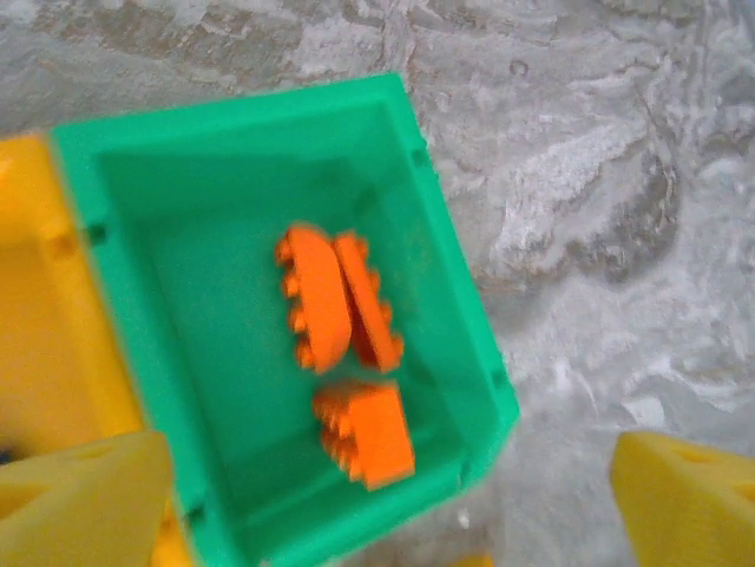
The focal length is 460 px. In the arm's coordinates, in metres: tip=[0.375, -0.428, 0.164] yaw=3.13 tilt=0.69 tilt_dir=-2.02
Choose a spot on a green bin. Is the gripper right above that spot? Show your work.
Green bin: pixel (235, 111)
Where the gripper would land: (294, 401)
Error right in the image: about -0.034 m
Error up in the image: about 0.103 m
Image right, in the arm's axes = (cos(yaw), sin(yaw)) = (cos(3.13), sin(3.13)) = (-1.000, 0.012)
Image up, in the arm's axes = (-sin(yaw), cos(yaw)) = (-0.012, -1.000)
Move = error right * image right + error up * image up = -0.034 * (-1.000, 0.012) + 0.103 * (-0.012, -1.000) = (0.033, -0.103) m
Goal = tip + move = (0.375, -0.428) + (0.033, -0.103) = (0.408, -0.531) m
Length of the move = sqrt(0.033^2 + (-0.103)^2) = 0.108 m
Lined up (within 0.02 m)? 0.108 >= 0.02, so no
